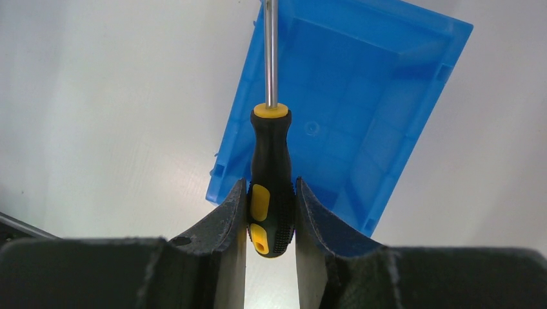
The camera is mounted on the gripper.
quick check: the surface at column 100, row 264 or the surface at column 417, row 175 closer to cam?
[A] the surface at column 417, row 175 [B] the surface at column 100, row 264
[B] the surface at column 100, row 264
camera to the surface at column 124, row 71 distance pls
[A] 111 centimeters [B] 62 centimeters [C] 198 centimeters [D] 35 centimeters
[D] 35 centimeters
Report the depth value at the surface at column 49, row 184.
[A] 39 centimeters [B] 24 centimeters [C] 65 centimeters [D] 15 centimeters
[A] 39 centimeters
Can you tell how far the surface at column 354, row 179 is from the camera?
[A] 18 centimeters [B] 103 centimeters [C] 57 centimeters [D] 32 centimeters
[D] 32 centimeters
